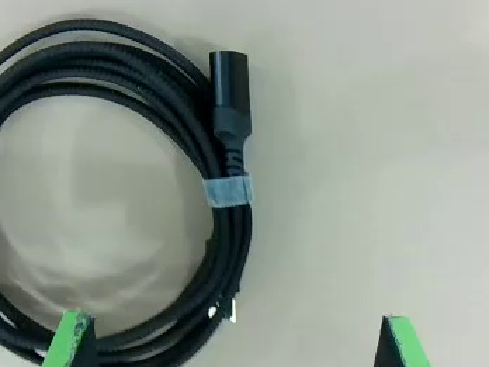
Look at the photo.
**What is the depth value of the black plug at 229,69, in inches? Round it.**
Close to 7 in.

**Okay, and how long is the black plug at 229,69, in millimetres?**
Roughly 45 mm.

